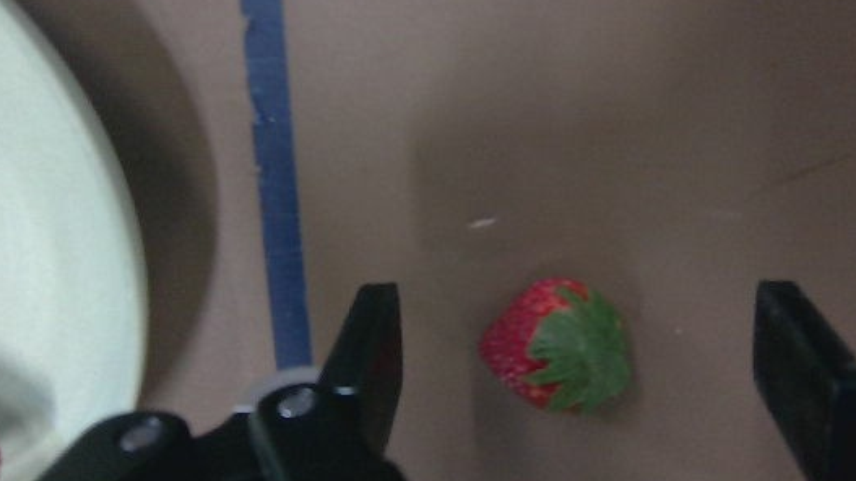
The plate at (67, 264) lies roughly 12.3 centimetres from the fingertips.
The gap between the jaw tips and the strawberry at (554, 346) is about 3.4 centimetres.
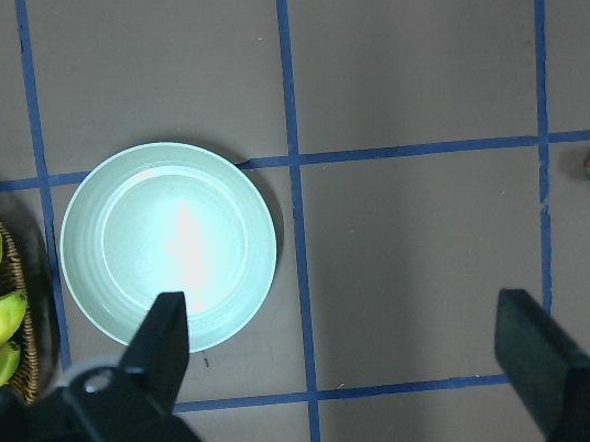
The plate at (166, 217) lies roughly 35.6 centimetres from the fingertips.
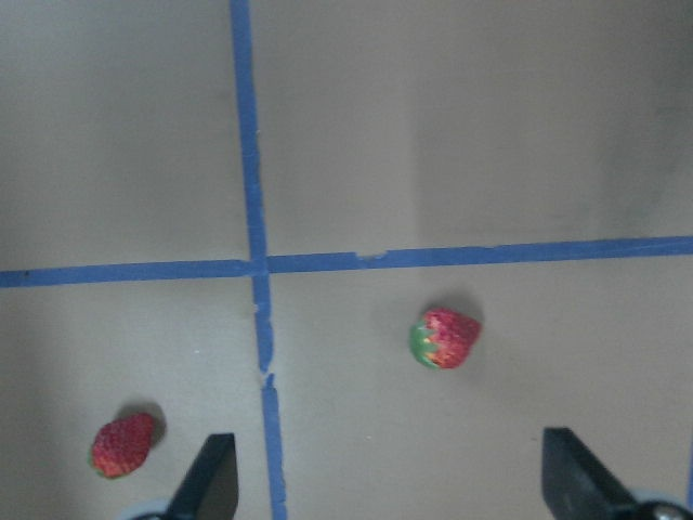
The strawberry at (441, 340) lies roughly 9.8 centimetres from the fingertips.
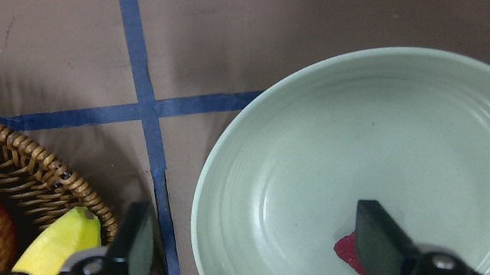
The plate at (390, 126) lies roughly 9.9 centimetres from the fingertips.
